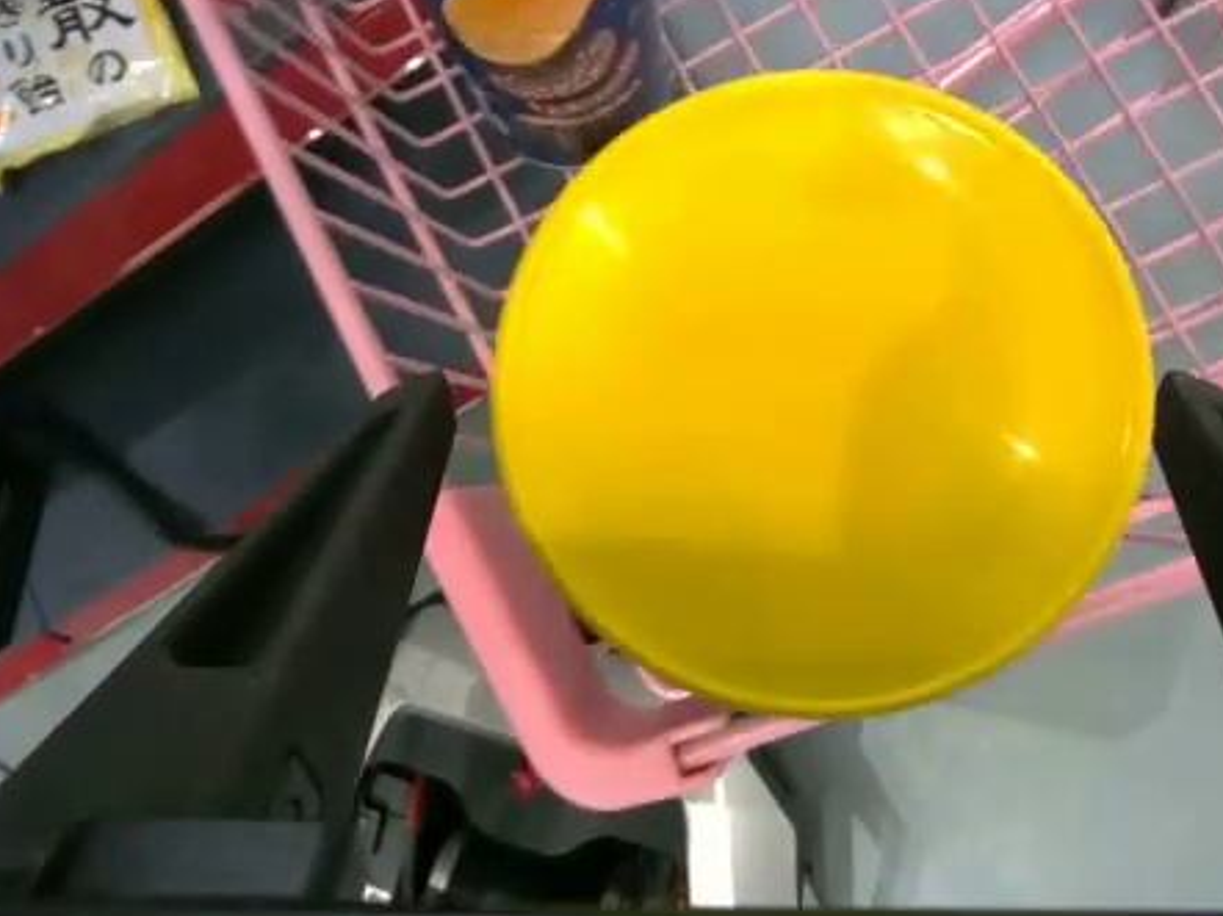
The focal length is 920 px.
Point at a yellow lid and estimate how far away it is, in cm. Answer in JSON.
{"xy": [814, 269], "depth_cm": 10.7}
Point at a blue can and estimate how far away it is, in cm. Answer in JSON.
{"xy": [524, 6], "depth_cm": 23.9}
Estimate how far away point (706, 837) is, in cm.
74.2
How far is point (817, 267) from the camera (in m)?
0.107
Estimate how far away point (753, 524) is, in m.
0.103
